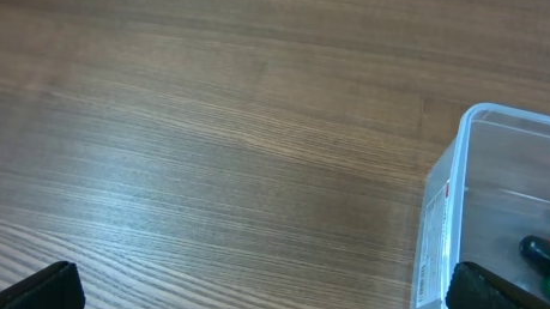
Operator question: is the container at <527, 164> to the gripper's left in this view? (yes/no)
no
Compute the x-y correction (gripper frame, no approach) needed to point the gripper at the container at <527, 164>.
Right by 20.2 centimetres; down by 7.5 centimetres.
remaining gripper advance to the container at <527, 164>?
Roughly 19.3 centimetres.
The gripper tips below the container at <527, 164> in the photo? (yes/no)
Yes.
